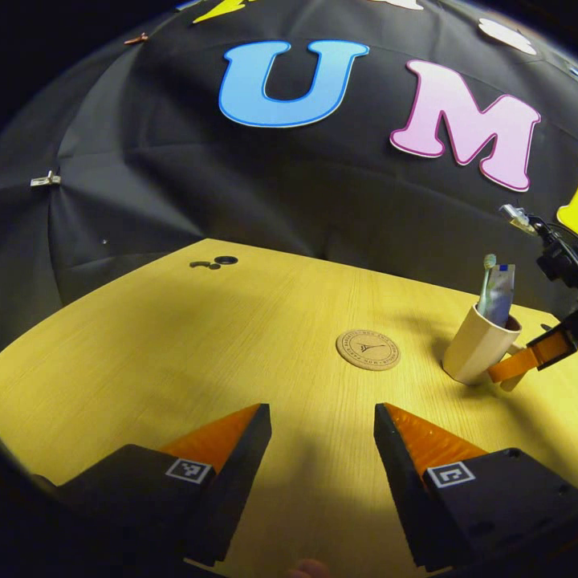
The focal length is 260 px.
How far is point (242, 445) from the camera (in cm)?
9.5
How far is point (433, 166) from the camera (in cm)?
45.6
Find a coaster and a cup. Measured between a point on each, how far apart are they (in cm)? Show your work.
Coaster: pixel (365, 348), depth: about 33.6 cm
Cup: pixel (483, 339), depth: about 26.5 cm
Gap across the image: about 13.8 cm
Depth gap = 33.6 - 26.5 = 7.1 cm
Distance = sqrt(gap across the image^2 + depth gap^2) = sqrt(13.8^2 + 7.1^2) = 15.5 cm
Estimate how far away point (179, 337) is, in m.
0.281
